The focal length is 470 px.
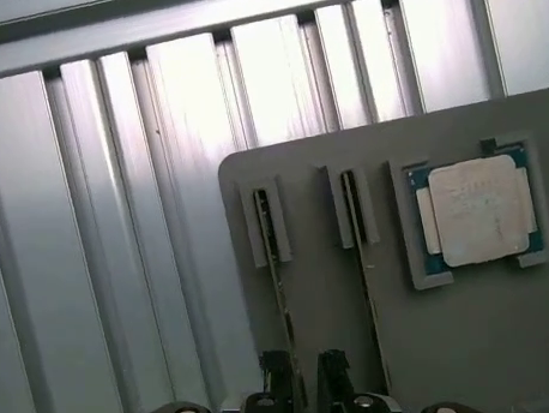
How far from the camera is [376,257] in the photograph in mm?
211

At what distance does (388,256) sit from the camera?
211 millimetres

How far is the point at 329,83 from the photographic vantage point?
0.718ft

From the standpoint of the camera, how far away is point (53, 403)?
0.698 ft

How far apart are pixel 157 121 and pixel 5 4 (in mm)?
84

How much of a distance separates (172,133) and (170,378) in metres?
0.112

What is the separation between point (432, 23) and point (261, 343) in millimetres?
166

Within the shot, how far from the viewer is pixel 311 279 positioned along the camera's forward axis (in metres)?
0.211

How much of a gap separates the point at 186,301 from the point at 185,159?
6.5cm

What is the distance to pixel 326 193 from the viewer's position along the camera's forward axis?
0.212 m

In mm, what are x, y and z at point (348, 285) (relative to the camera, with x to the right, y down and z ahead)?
(33, 35, 211)

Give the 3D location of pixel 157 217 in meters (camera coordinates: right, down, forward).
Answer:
(-0.053, 0.005, 0.215)

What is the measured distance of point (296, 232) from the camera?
211 millimetres

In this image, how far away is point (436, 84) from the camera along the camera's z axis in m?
0.218

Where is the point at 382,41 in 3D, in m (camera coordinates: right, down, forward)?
(0.050, -0.076, 0.219)

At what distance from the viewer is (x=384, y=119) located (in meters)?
0.218

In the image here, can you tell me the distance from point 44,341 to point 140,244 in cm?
6.3

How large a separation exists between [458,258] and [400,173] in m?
0.043
